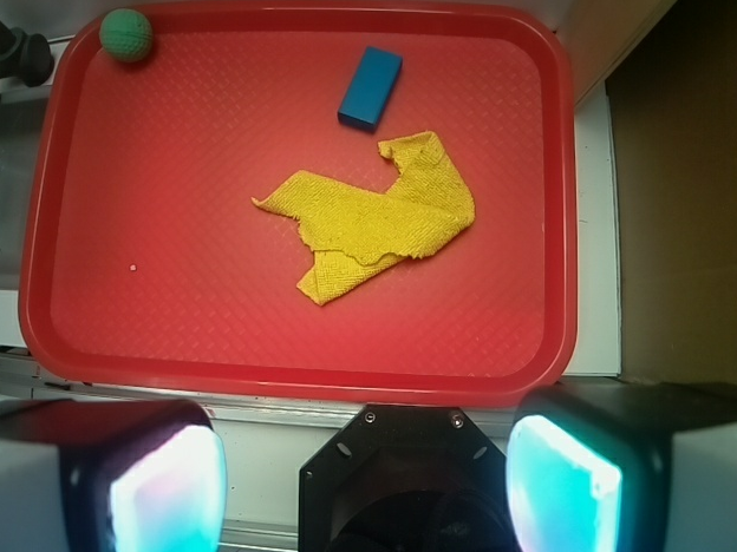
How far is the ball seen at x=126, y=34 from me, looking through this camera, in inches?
Approx. 11.4 in.
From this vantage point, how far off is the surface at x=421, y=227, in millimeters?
Approx. 293 mm.
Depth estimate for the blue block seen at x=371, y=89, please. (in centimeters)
Approx. 29.9 cm.
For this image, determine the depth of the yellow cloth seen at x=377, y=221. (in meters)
Approx. 0.294 m.
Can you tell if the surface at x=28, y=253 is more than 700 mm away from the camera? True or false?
False.
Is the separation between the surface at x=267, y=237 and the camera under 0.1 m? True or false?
False.
